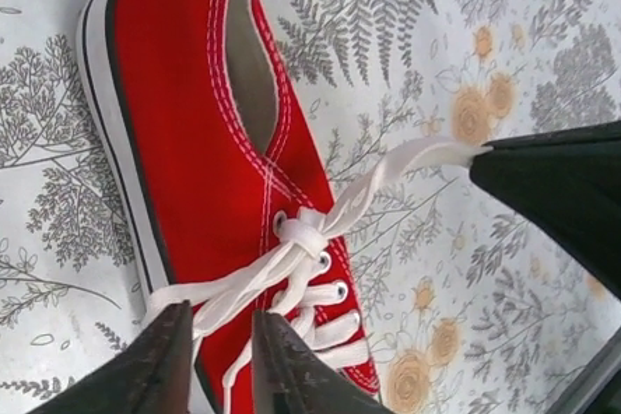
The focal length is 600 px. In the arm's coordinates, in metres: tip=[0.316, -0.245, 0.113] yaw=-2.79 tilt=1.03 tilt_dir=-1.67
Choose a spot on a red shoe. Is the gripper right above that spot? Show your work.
Red shoe: at (199, 118)
Spot straight below the gripper: (65, 300)
Gap right in the image: about 0.024 m
Gap up in the image: about 0.063 m
Image right, in the arm's axes = (cos(yaw), sin(yaw)) = (cos(-2.79), sin(-2.79)) = (-0.939, -0.344)
Image up, in the arm's axes = (-sin(yaw), cos(yaw)) = (0.344, -0.939)
Move = gap right * image right + gap up * image up = 0.024 * (-0.939, -0.344) + 0.063 * (0.344, -0.939) = (-0.001, -0.067) m
Goal = tip + move = (0.316, -0.245) + (-0.001, -0.067) = (0.315, -0.312) m
Distance to move = sqrt((-0.001)^2 + (-0.067)^2) = 0.067 m
Lined up (within 0.02 m)? 0.067 >= 0.02, so no
